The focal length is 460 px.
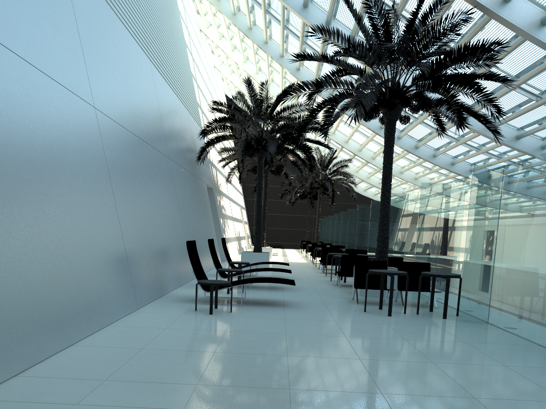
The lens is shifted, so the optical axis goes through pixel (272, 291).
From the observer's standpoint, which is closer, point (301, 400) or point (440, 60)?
point (301, 400)

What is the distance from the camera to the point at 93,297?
6.07m

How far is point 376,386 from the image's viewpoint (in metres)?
4.30

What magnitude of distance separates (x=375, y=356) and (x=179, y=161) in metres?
10.3

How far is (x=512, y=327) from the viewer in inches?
281

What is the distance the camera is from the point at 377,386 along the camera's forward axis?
4335mm

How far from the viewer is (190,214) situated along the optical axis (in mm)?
13990

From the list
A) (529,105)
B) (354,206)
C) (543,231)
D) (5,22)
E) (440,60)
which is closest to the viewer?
(5,22)

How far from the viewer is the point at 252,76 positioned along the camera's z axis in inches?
1087

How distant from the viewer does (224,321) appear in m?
7.03

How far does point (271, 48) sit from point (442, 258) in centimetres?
1599

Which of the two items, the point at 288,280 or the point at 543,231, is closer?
the point at 543,231

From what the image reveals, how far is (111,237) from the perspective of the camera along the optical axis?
7.08 metres

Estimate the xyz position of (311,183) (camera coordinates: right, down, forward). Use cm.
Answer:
(243, -677, 2927)

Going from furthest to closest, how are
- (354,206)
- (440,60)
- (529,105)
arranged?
(354,206)
(529,105)
(440,60)

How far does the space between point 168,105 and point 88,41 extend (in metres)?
6.09

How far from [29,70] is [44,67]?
47 centimetres

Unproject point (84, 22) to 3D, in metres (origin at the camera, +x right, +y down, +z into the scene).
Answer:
(-3.06, -4.37, 7.56)

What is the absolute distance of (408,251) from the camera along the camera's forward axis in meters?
13.0

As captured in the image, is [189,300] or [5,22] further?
[189,300]

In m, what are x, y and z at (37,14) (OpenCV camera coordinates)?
(-2.97, -3.49, 5.86)

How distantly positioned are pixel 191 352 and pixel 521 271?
5050mm

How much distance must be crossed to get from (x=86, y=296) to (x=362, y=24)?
8.22 m
